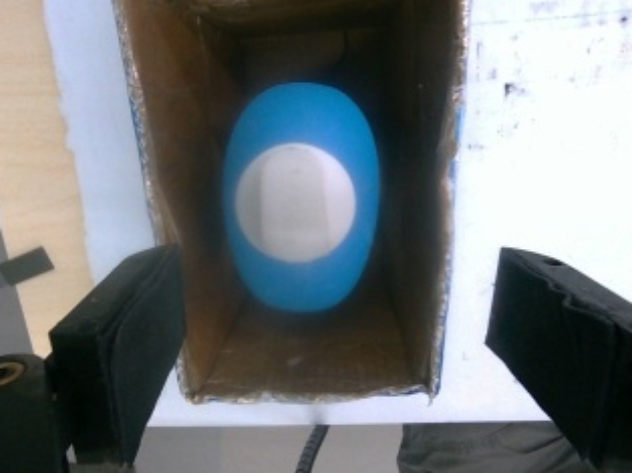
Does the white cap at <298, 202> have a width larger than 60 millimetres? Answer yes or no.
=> no
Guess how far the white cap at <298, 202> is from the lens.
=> 10.9 centimetres
